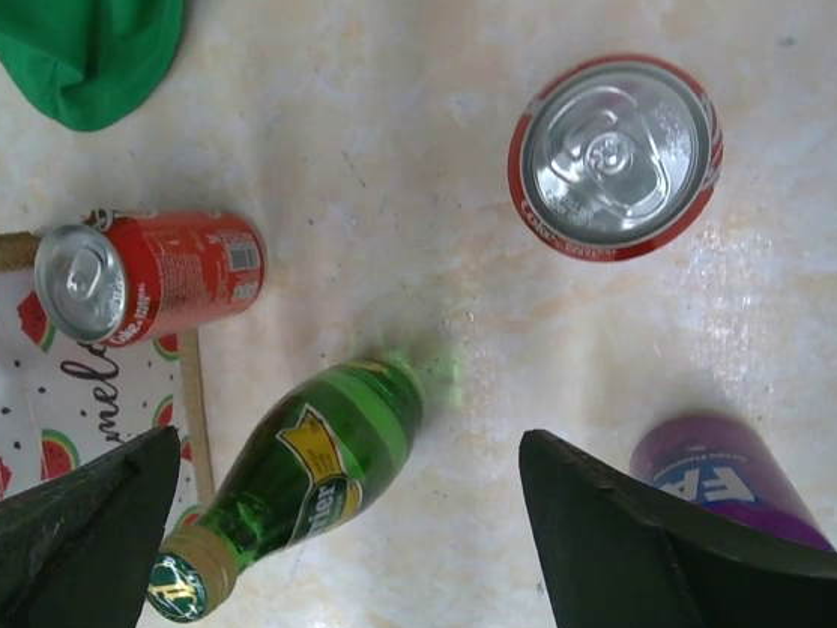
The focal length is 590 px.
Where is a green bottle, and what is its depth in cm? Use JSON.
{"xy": [326, 451], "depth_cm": 24.1}
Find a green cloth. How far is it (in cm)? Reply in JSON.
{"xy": [86, 51], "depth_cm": 34.0}
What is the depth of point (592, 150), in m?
0.18
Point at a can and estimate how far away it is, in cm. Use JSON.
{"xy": [616, 143], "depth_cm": 17.5}
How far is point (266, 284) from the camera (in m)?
0.36
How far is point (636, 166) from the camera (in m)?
0.17
